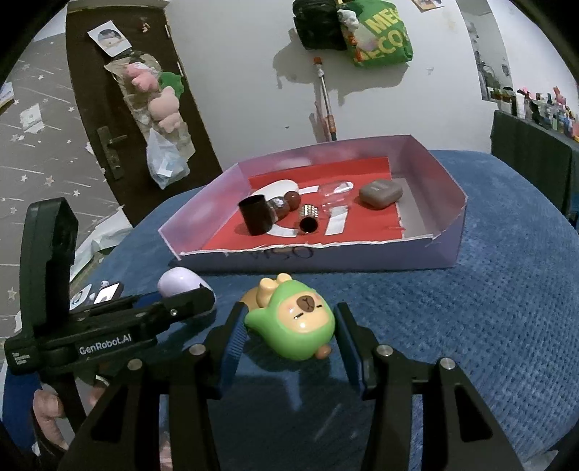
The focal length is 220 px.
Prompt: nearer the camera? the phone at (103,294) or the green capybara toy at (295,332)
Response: green capybara toy

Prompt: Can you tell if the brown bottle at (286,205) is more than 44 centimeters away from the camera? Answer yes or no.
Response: No.

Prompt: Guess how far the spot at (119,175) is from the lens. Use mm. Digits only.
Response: 698

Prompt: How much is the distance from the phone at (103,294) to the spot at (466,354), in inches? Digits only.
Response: 19.4

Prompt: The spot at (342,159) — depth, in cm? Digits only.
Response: 33.2

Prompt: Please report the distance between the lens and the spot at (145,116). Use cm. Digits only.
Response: 74.1

